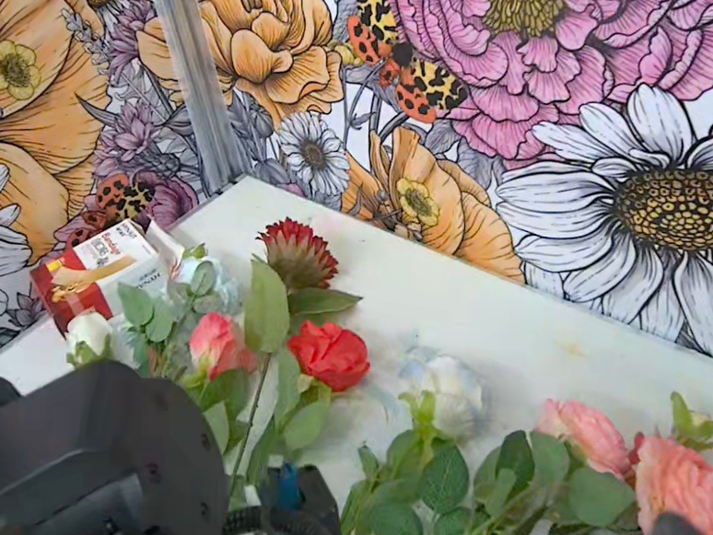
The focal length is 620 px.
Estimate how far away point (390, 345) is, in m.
0.63
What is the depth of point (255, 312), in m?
0.63
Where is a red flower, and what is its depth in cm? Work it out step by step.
Position in the image: (326, 350)
Endpoints: (298, 333), (364, 375)
Apparent size = sqrt((364 - 298)**2 + (375 - 333)**2) = 78 px
Physical size ~ 7.1 cm
Depth = focal length * physical size / apparent size = 620 * 7.1 / 78 = 56.4 cm
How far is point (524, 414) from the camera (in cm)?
54.1
